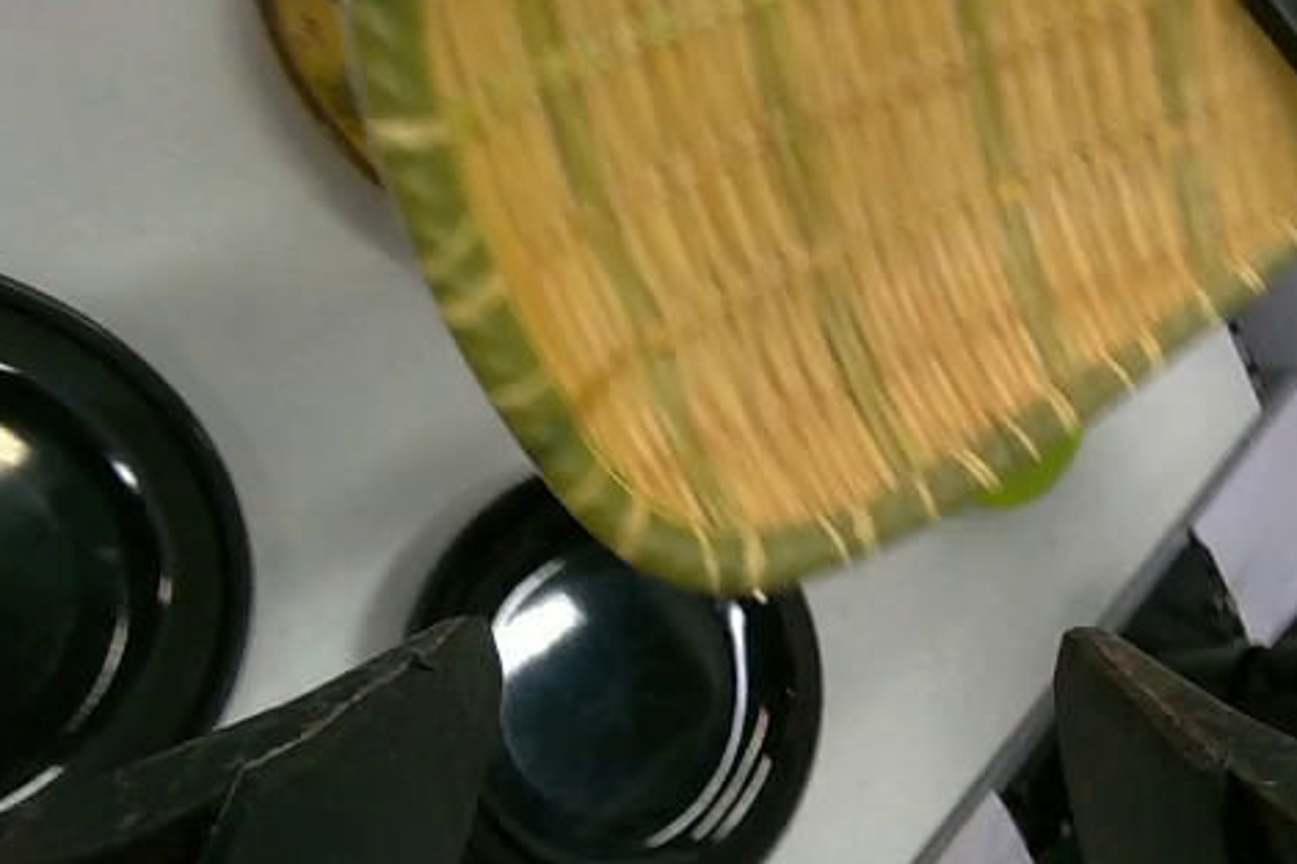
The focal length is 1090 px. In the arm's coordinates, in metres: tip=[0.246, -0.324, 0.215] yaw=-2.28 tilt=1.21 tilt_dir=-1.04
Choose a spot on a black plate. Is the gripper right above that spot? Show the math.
Black plate: at (638, 741)
Spot straight below the gripper: (320, 695)
Gap right in the image: about 0.098 m
Gap up in the image: about -0.011 m
Image right, in the arm's axes = (cos(yaw), sin(yaw)) = (cos(-2.28), sin(-2.28)) = (-0.651, -0.759)
Image up, in the arm's axes = (-sin(yaw), cos(yaw)) = (0.759, -0.651)
Move = gap right * image right + gap up * image up = 0.098 * (-0.651, -0.759) + (-0.011) * (0.759, -0.651) = (-0.072, -0.067) m
Goal = tip + move = (0.246, -0.324) + (-0.072, -0.067) = (0.174, -0.391) m
Distance to move = sqrt((-0.072)^2 + (-0.067)^2) = 0.098 m
Lined up (within 0.02 m)? 0.098 >= 0.02, so no
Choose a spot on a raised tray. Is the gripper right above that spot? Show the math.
Raised tray: at (832, 186)
Spot straight below the gripper: (320, 695)
Gap right in the image: about 0.042 m
Gap up in the image: about 0.099 m
Image right, in the arm's axes = (cos(yaw), sin(yaw)) = (cos(-2.28), sin(-2.28)) = (-0.651, -0.759)
Image up, in the arm's axes = (-sin(yaw), cos(yaw)) = (0.759, -0.651)
Move = gap right * image right + gap up * image up = 0.042 * (-0.651, -0.759) + 0.099 * (0.759, -0.651) = (0.048, -0.096) m
Goal = tip + move = (0.246, -0.324) + (0.048, -0.096) = (0.294, -0.420) m
Distance to move = sqrt(0.048^2 + (-0.096)^2) = 0.107 m
Lined up (within 0.02 m)? 0.107 >= 0.02, so no
